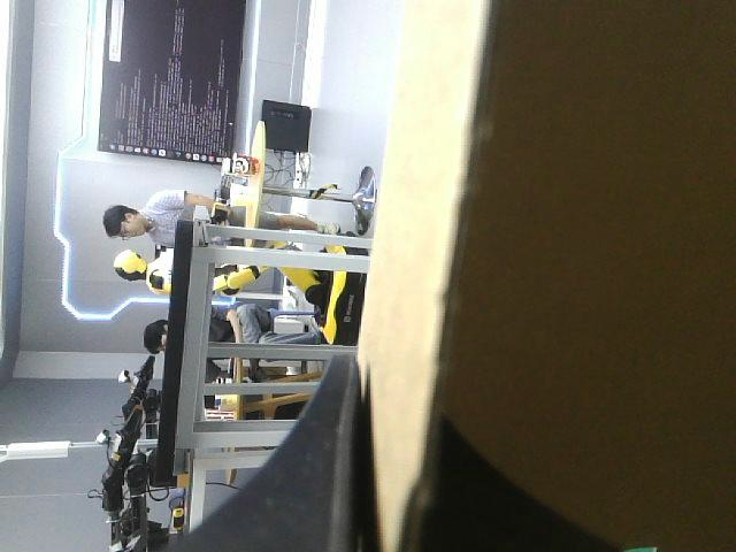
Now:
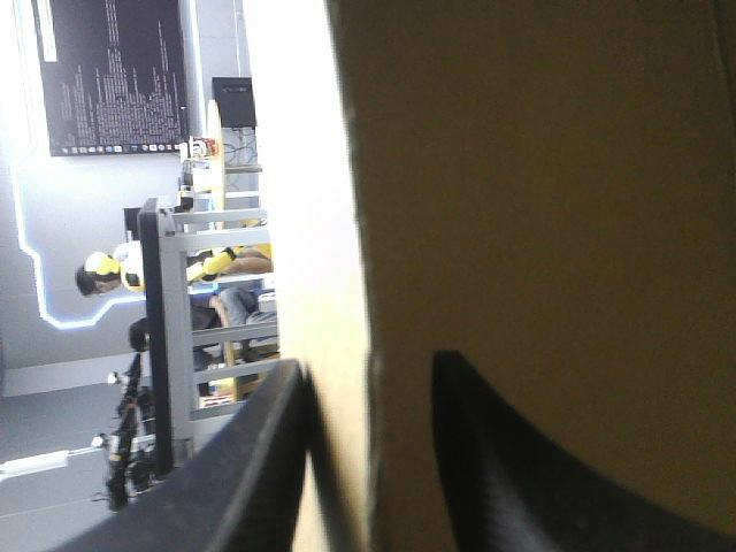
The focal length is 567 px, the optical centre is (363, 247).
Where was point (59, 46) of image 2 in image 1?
[124, 48]
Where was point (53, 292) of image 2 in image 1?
[77, 282]
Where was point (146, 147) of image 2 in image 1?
[189, 156]
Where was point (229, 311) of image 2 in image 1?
[244, 327]
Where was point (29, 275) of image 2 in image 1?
[57, 261]
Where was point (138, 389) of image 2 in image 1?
[147, 391]
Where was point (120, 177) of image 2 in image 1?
[160, 180]
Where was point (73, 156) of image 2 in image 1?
[118, 154]
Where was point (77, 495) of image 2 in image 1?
[68, 487]
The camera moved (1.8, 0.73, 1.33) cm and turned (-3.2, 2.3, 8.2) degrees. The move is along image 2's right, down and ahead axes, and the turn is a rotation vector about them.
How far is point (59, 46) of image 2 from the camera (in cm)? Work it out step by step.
In image 1: (124, 48)
Lens distortion: small
Without the rotation = (124, 48) rotated by (3.2, -2.3, -8.2) degrees = (62, 47)
Shift in x = 62 - 59 = 3 px, too small to triangulate
Depth ≈ 503.4 cm
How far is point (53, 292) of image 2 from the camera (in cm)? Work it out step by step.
In image 1: (77, 282)
Lens distortion: small
Without the rotation = (77, 282) rotated by (3.2, -2.3, -8.2) degrees = (55, 294)
Shift in x = 55 - 53 = 2 px, too small to triangulate
Depth ≈ 539.1 cm
